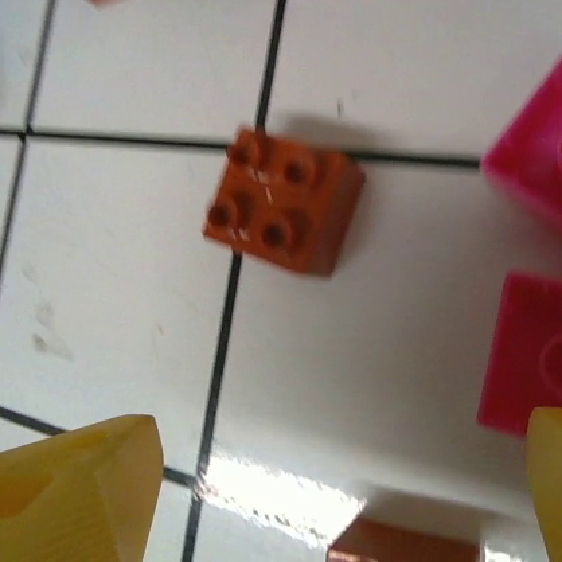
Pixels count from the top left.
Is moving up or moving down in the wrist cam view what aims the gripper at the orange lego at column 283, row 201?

up

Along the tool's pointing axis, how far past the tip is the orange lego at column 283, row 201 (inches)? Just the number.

2.2

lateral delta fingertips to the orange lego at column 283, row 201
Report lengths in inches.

left: 0.5

